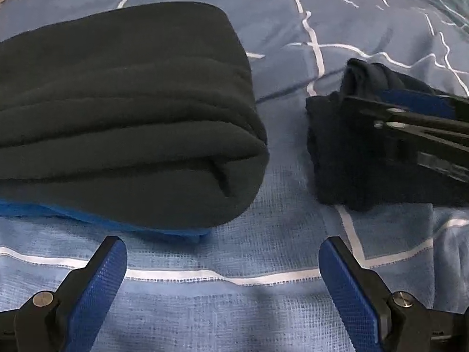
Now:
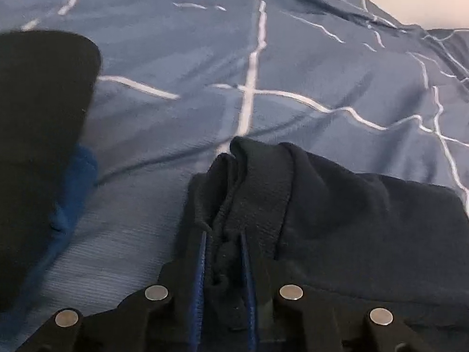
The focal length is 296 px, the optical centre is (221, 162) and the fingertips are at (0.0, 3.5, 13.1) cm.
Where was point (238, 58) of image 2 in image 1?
[296, 24]
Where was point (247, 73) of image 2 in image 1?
[308, 33]
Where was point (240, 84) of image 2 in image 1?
[308, 41]
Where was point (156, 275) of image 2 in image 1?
[305, 162]
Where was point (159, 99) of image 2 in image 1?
[252, 58]
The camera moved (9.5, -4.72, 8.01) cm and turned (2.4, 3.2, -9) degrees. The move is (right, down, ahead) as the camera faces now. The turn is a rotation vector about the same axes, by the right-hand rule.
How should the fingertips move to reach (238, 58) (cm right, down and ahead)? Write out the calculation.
In image 1: (296, 24)
Lens distortion: too large to triangulate
Depth: about 31.7 cm
Right of the camera: about 1.9 cm
Down from the camera: about -11.6 cm
From the fingertips = (right, down, depth) - fingertips = (1.9, -11.6, 31.7) - (0.0, 3.5, 13.1) = (1.9, -15.1, 18.6) cm
Between the fingers? no
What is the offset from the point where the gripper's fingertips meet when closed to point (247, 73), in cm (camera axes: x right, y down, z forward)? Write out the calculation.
In image 1: (308, 33)
Lens distortion: too large to triangulate
Depth: about 29.8 cm
Right of the camera: about 2.7 cm
Down from the camera: about -9.3 cm
From the fingertips = (right, down, depth) - fingertips = (2.7, -9.3, 29.8) - (0.0, 3.5, 13.1) = (2.7, -12.8, 16.7) cm
Between the fingers? no
